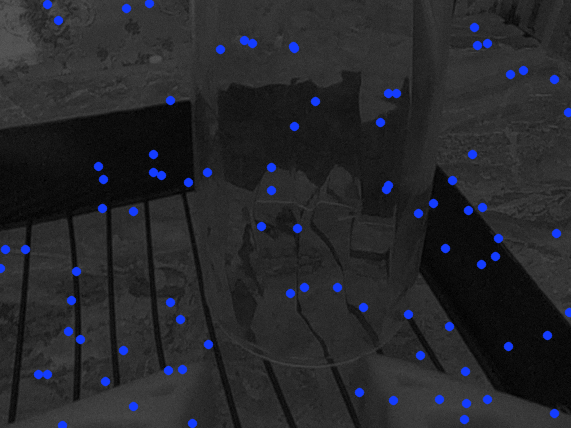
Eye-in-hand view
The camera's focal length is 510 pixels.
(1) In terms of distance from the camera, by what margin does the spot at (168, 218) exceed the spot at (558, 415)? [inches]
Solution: 7.6 inches
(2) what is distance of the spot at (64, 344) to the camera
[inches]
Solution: 8.3 inches
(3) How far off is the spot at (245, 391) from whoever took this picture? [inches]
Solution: 7.7 inches
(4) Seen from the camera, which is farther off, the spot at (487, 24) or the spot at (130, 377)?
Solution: the spot at (487, 24)
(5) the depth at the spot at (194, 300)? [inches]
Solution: 8.9 inches
